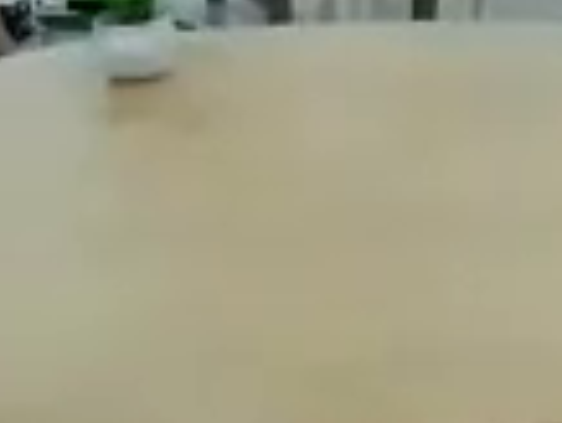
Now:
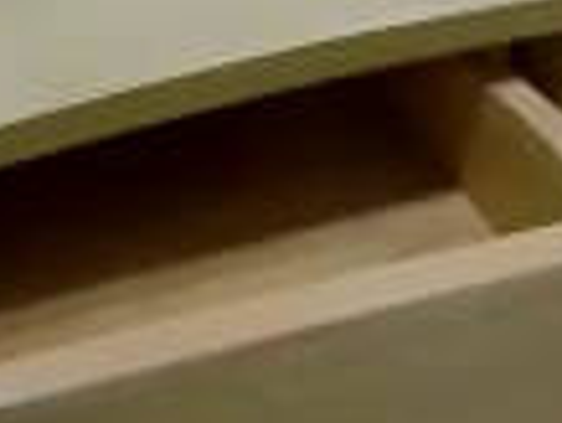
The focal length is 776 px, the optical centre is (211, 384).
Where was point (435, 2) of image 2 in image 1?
out of view
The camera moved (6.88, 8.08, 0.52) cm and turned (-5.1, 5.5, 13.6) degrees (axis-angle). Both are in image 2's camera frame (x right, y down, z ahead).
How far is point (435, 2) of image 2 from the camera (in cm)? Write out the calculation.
Match in image 1: out of view, so can't triangulate
Depth by eye ≈ 27.0 cm
